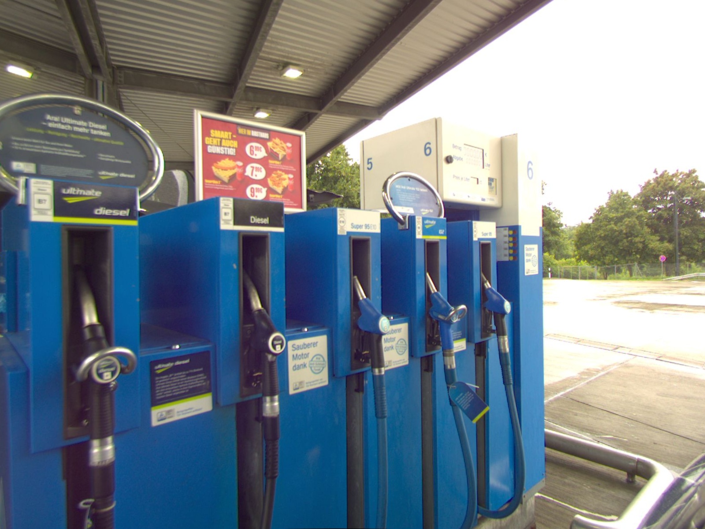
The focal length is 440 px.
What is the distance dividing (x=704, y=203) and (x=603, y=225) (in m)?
9.64

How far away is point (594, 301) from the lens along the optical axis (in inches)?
663

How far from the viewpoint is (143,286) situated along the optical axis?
2175mm

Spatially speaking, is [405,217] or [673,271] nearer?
[405,217]

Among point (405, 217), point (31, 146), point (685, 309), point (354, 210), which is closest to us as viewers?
point (354, 210)

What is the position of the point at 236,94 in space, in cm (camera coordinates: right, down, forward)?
(-39, -55, 146)

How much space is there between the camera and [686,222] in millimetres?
50783

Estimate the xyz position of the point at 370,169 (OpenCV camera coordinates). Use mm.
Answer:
(93, -476, 2282)

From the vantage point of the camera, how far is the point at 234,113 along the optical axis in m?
1.46

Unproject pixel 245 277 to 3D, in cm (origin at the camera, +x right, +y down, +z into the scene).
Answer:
(-45, 5, 185)

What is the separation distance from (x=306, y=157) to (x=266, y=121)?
272mm

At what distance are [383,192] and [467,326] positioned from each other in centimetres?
880

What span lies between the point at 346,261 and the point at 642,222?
57824 mm

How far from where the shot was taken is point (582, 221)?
5700 cm

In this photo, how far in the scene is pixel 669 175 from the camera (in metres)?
51.5

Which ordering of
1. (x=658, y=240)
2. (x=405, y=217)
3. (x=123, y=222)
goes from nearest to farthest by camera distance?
(x=123, y=222) → (x=405, y=217) → (x=658, y=240)

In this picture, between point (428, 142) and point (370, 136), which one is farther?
point (370, 136)

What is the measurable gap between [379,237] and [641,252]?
58.6m

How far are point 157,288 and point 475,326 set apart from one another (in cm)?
897

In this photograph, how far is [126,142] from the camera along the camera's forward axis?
3.44ft

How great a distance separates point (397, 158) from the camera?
2076 millimetres

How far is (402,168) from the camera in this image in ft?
6.74
